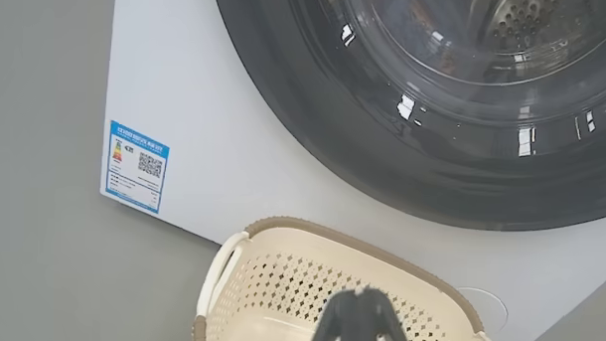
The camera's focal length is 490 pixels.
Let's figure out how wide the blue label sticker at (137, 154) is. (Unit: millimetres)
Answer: 65 millimeters
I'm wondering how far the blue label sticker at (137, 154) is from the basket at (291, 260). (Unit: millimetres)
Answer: 200 millimeters
